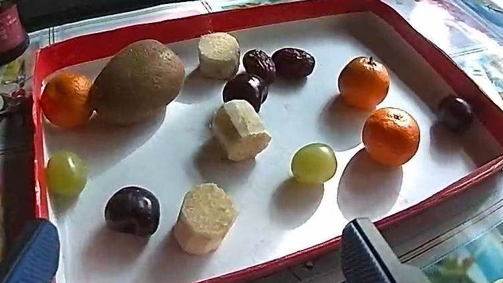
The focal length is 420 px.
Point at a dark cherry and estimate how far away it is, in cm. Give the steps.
Location: (133, 211)
Edge pixels: (106, 204), (159, 216)
Size in the image = sqrt((159 - 106)**2 + (216 - 204)**2) = 54 px
Real size ~ 2.7 cm
Distance = focal length * real size / size in the image = 420 * 2.7 / 54 = 21.0 cm
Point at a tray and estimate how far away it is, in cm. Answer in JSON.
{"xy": [110, 275], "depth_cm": 19.1}
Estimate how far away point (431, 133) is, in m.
0.255
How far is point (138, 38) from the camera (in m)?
0.311
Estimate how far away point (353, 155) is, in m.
0.244
